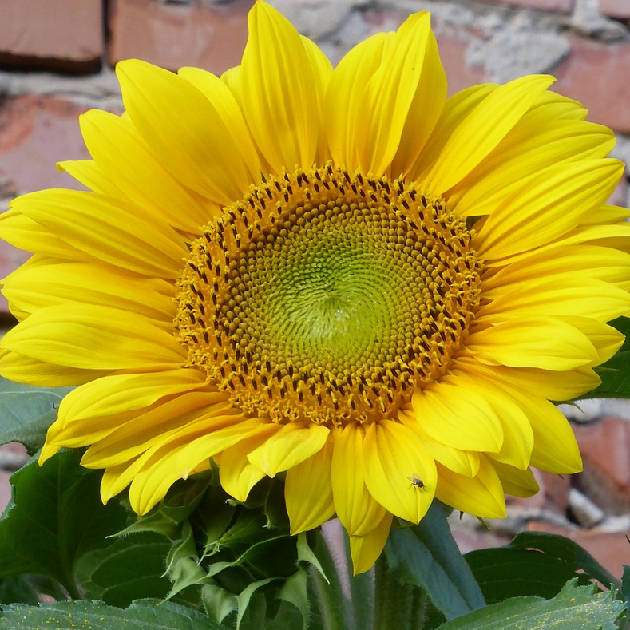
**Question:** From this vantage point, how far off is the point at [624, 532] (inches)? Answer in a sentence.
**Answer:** The point at [624, 532] lies at roughly 42.0 inches from the camera.

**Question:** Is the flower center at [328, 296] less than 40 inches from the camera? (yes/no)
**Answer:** Yes.

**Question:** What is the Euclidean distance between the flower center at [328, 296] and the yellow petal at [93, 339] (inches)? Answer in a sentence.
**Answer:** The distance of the flower center at [328, 296] from the yellow petal at [93, 339] is about 3.6 inches.

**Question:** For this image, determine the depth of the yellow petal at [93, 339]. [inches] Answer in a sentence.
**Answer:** Seen from the camera, the yellow petal at [93, 339] lies at a depth of 23.5 inches.

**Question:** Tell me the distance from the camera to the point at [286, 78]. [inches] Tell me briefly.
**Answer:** The point at [286, 78] sits 24.3 inches from the camera.

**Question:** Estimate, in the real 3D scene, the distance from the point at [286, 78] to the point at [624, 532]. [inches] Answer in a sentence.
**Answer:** The distance separating the point at [286, 78] and the point at [624, 532] is roughly 20.5 inches.

